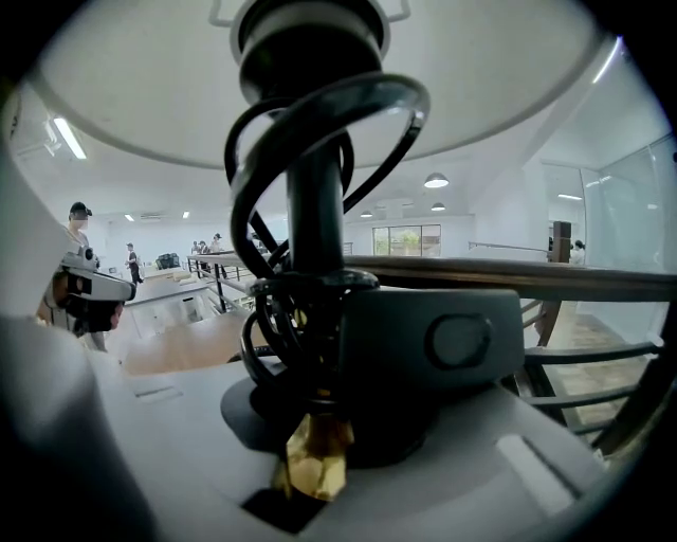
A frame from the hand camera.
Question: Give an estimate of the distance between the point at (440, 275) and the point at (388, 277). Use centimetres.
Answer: Approximately 12.0 cm.

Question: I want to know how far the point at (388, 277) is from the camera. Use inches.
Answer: Looks like 14.9 in.

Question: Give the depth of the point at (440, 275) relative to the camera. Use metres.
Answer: Around 0.307 m.

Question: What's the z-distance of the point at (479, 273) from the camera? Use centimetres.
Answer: Roughly 26.0 cm from the viewpoint.

